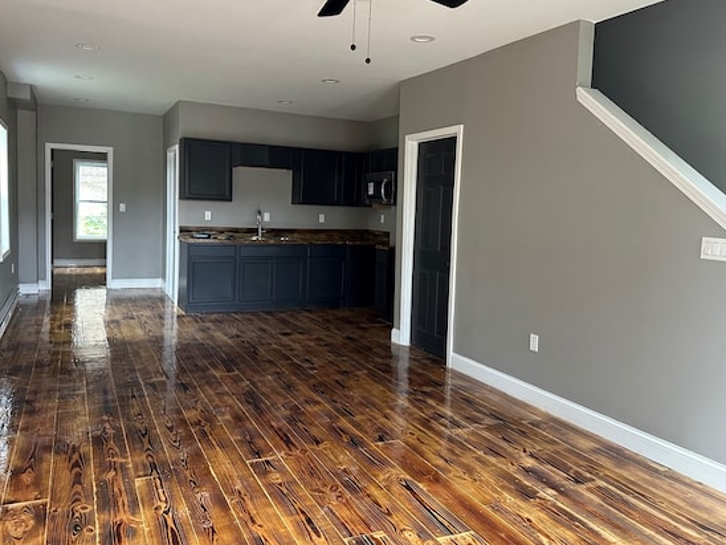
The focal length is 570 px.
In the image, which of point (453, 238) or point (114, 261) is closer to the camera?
point (453, 238)

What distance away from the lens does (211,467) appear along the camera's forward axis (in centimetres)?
283

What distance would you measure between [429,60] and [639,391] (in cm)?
292

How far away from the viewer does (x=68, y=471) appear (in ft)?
8.87

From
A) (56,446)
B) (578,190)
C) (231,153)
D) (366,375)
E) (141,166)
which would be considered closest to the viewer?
(56,446)

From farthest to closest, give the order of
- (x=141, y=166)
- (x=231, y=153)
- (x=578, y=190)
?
(x=141, y=166) > (x=231, y=153) > (x=578, y=190)

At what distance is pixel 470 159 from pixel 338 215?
11.6 ft

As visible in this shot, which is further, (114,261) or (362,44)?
(114,261)

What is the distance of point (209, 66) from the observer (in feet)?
16.4

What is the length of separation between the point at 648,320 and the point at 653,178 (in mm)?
790

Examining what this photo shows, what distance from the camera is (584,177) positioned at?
361 centimetres

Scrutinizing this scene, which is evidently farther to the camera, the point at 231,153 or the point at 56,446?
the point at 231,153

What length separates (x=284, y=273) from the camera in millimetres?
7130

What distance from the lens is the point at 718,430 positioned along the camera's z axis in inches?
116

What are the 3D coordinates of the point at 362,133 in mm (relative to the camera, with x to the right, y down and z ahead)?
(-12, -1928, 7855)

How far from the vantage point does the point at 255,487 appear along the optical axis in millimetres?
2659

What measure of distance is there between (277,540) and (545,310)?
2.43 m

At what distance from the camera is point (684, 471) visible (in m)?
3.07

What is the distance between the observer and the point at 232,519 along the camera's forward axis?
93.9 inches

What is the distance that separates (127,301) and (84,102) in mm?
2682

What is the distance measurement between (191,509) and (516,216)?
2.88 metres

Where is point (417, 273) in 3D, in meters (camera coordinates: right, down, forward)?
(0.51, 0.01, 5.37)

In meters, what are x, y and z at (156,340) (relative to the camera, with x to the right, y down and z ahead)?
(-1.94, 0.63, 5.31)
